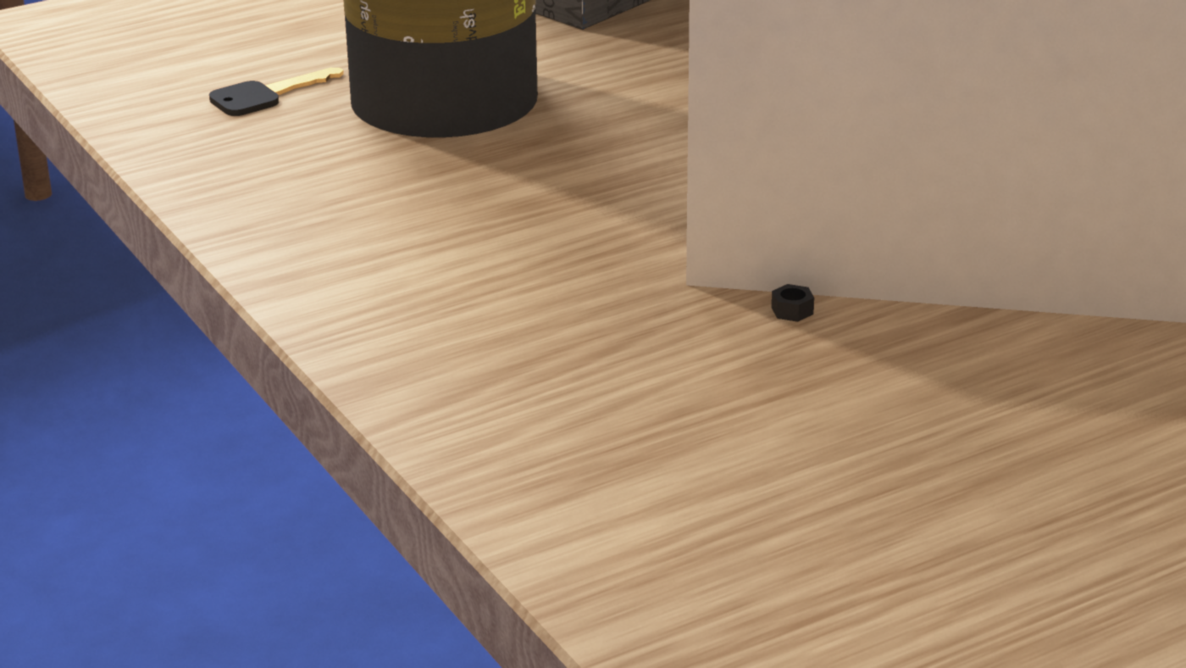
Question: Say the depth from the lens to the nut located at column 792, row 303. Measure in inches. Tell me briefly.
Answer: Approximately 29.9 inches.

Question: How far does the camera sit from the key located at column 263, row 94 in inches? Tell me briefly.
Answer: Close to 36.2 inches.

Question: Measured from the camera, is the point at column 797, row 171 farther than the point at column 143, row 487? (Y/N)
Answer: N

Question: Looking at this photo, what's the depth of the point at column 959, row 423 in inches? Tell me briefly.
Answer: It's about 27.8 inches away.

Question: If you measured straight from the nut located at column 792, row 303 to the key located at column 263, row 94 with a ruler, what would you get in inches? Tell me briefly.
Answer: My estimate is 10.7 inches.

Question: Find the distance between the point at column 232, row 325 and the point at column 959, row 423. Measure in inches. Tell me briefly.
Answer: Close to 9.9 inches.

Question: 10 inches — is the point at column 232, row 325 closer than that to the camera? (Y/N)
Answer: N

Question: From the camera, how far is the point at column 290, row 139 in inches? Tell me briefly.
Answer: About 35.0 inches from the camera.

